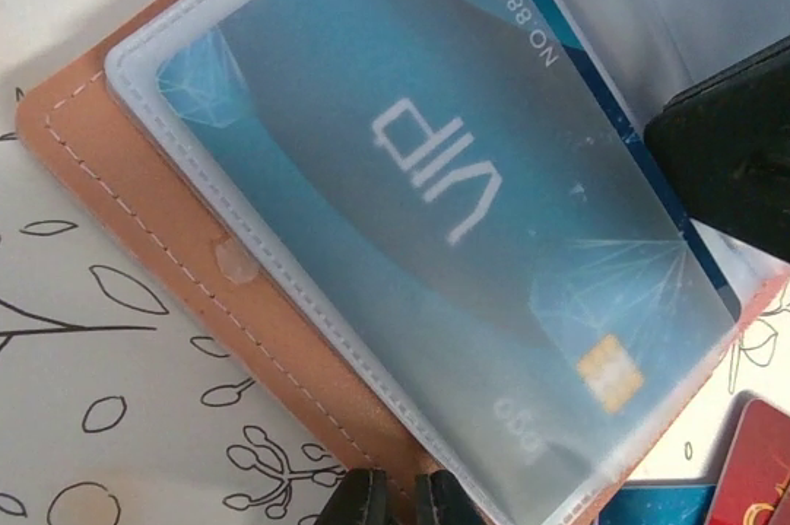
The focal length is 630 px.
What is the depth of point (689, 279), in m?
0.103
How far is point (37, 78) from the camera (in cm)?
8.4
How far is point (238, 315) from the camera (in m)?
0.086
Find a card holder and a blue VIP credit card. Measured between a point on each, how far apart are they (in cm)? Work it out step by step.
Card holder: pixel (81, 133), depth ≈ 8.0 cm
Blue VIP credit card: pixel (381, 102), depth ≈ 8.7 cm
Difference across the image ≈ 3.8 cm
Depth difference = 8.7 - 8.0 = 0.7 cm
Total distance = sqrt(difference across the image^2 + depth difference^2) = sqrt(3.8^2 + 0.7^2) = 3.9 cm
